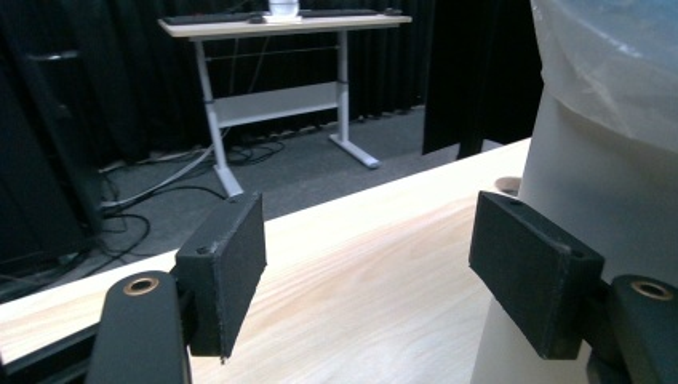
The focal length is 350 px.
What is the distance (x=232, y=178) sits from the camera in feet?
5.61

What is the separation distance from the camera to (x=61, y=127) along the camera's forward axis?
3.600 ft

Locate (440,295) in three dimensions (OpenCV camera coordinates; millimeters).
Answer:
(78, 79, 262)

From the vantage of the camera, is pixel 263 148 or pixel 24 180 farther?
pixel 263 148

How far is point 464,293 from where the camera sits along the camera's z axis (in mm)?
263

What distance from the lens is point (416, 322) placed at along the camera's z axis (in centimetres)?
24.0

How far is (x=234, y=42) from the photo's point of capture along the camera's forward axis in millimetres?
1757

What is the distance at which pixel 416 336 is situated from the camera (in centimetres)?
23.0

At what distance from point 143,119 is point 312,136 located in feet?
3.14

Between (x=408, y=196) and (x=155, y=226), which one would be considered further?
(x=155, y=226)

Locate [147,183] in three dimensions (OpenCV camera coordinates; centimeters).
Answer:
(-96.8, -4.1, 176.0)

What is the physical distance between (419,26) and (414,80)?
1.197ft

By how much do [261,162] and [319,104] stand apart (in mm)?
478

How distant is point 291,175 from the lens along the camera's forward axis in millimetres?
1771

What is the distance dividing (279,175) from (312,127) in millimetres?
648

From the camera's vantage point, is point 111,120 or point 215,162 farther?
point 215,162

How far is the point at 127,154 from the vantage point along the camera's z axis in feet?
5.96

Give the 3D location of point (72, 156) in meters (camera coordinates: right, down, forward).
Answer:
(-0.897, -0.119, 1.162)

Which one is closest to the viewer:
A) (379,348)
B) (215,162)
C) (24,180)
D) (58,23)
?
(379,348)

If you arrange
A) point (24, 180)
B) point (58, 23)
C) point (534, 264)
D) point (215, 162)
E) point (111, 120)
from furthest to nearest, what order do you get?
point (215, 162), point (111, 120), point (58, 23), point (24, 180), point (534, 264)

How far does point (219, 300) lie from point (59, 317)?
0.840ft

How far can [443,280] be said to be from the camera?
0.904 ft

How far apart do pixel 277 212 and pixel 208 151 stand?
0.74 metres
